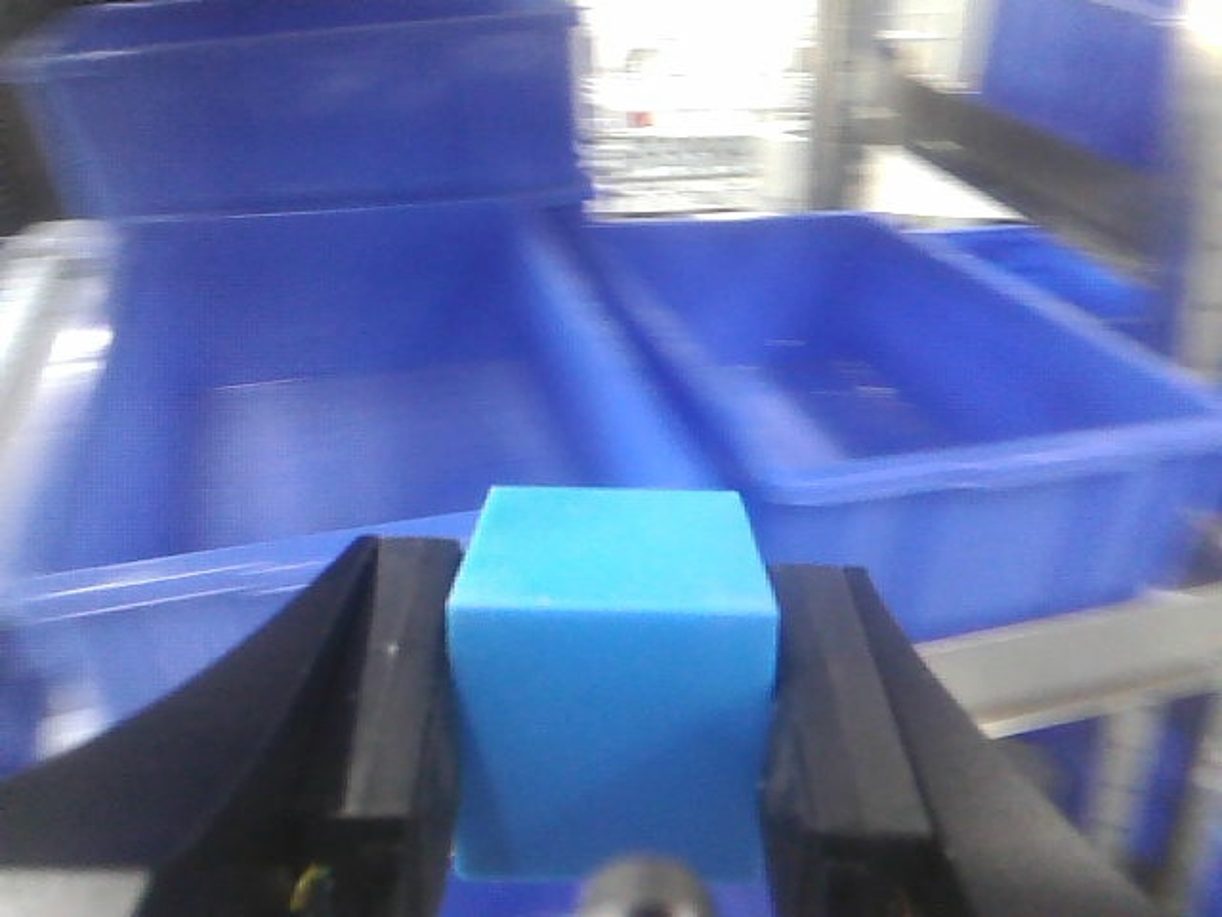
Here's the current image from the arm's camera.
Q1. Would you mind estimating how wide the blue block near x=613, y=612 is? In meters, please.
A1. 0.034 meters

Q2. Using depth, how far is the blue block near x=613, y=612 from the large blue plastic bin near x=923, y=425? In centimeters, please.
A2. 80.6 centimeters

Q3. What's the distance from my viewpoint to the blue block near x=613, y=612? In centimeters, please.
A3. 9.9 centimeters

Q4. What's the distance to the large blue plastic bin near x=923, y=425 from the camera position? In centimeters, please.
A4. 84.7 centimeters

